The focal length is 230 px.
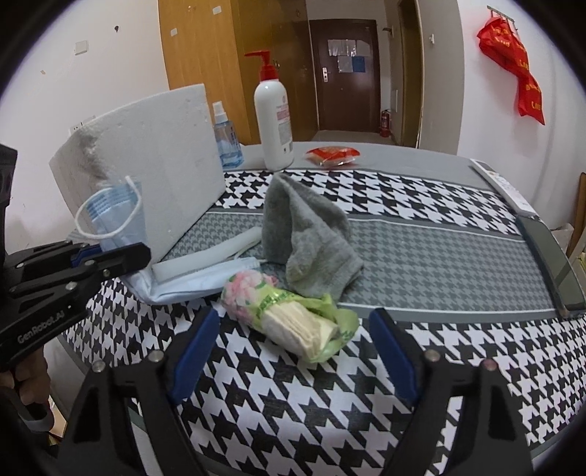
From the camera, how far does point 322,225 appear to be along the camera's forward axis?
0.144m

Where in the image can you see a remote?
(502, 190)

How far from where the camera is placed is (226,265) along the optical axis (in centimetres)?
17.6

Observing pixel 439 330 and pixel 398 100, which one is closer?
pixel 439 330

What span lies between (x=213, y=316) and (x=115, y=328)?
0.452 feet

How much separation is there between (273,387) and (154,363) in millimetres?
77

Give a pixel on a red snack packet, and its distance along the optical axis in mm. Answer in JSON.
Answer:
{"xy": [333, 154], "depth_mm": 316}

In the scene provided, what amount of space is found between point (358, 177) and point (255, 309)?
254mm

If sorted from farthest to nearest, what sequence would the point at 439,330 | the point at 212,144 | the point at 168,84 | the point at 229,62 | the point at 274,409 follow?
the point at 168,84, the point at 229,62, the point at 212,144, the point at 439,330, the point at 274,409

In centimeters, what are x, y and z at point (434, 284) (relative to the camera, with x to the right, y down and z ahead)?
(11.5, 2.8, 15.4)

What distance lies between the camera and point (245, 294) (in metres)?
0.125

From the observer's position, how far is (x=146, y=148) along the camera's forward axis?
163mm

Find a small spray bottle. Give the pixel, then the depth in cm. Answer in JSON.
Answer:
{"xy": [227, 143], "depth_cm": 36.3}

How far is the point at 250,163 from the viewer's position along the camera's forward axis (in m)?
0.385

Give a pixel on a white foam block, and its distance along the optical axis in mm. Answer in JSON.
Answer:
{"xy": [154, 157], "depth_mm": 175}

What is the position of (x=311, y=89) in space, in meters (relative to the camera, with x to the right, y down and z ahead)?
(0.276, -2.406, 2.753)

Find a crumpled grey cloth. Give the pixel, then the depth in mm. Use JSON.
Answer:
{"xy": [308, 234], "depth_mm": 139}

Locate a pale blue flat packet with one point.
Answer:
(190, 278)

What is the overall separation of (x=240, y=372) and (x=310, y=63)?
3810 mm

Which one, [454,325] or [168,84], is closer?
[454,325]

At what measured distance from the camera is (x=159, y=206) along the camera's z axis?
196 millimetres

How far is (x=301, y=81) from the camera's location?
2.218m

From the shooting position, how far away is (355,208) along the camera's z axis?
0.242 m
